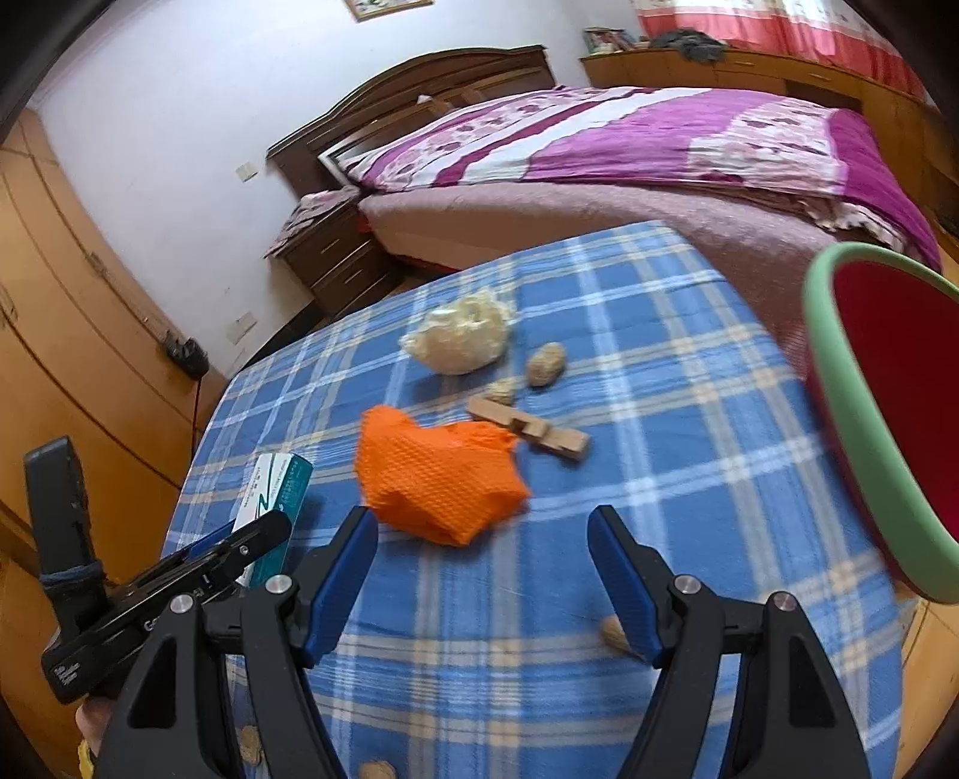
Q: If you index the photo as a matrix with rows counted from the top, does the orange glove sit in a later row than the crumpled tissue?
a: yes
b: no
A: a
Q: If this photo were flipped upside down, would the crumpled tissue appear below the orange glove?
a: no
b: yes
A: b
